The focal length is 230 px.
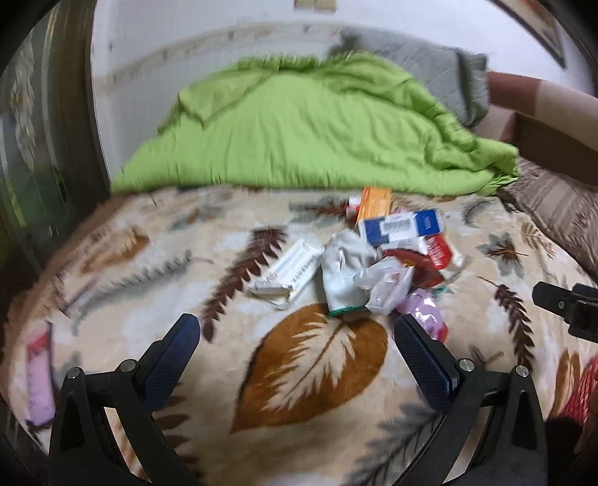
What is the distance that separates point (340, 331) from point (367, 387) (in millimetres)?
66

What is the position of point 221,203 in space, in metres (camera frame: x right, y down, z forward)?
(-0.159, -0.095, 0.457)

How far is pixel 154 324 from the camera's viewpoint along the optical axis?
209 mm

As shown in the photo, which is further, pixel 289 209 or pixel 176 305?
pixel 289 209

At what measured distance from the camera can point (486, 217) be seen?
418 mm

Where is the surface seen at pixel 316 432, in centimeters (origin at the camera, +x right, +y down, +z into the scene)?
(1.4, 13.8, 13.2)

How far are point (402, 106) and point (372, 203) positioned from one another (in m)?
0.517

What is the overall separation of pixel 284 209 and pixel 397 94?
0.570 metres

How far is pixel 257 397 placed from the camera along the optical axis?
0.512ft

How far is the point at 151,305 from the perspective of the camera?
23.3cm

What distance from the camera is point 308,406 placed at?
15.0 centimetres

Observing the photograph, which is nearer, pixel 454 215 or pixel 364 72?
pixel 454 215

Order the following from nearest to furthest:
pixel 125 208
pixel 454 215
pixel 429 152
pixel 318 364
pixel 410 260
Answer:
pixel 318 364 < pixel 410 260 < pixel 454 215 < pixel 125 208 < pixel 429 152

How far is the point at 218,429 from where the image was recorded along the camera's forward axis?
12.9 cm

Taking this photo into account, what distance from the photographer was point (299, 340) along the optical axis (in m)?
0.208

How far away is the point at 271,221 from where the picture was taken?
0.397 m

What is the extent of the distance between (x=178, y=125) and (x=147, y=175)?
6.88 inches
